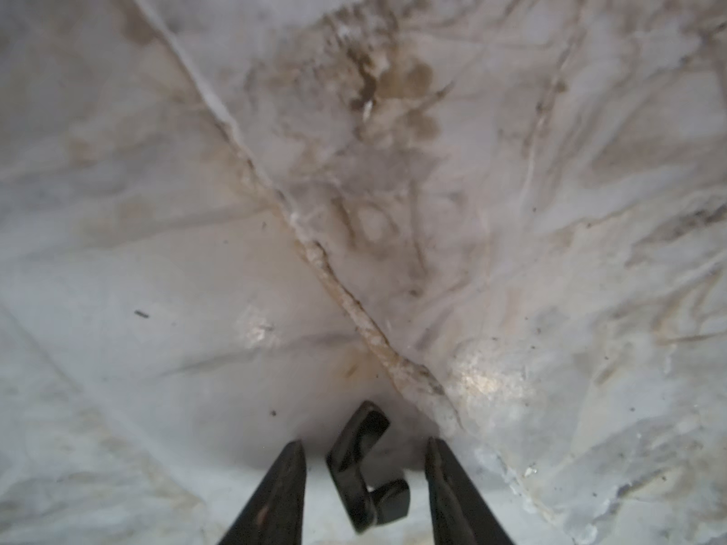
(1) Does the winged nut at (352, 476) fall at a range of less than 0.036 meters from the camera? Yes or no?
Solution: No.
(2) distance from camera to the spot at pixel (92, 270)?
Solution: 0.083 meters.
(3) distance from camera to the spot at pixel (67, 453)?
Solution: 0.097 meters.
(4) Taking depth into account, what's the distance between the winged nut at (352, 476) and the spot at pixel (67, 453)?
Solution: 0.093 meters.
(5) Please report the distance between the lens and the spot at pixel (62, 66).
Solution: 0.072 meters.
